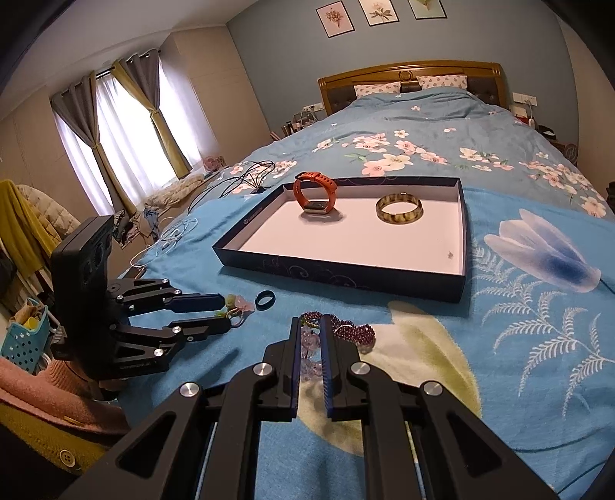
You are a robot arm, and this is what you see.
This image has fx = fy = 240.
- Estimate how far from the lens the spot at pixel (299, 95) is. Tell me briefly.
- The depth is 2.168 m.
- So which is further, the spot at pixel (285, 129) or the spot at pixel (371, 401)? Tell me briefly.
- The spot at pixel (285, 129) is farther.
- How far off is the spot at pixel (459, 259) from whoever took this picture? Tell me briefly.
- Its depth is about 0.197 m.
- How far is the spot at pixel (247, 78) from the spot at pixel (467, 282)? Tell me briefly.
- Straight line: 3.254 m.
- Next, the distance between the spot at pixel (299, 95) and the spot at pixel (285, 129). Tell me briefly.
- ~0.467 m
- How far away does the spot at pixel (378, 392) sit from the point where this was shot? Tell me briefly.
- 0.067 m from the camera.
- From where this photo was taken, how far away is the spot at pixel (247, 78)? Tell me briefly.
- It's about 2.201 m away.
